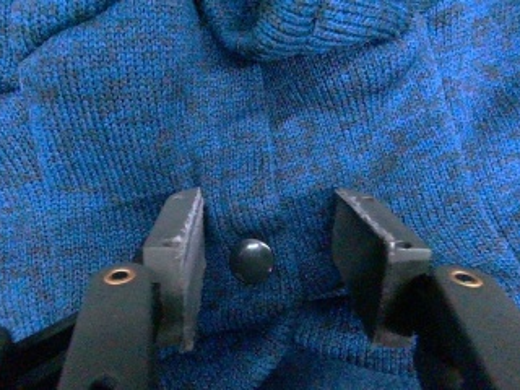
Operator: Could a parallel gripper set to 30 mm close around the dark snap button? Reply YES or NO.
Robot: YES.
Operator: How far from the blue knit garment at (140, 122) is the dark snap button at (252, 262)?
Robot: Around 49 mm.
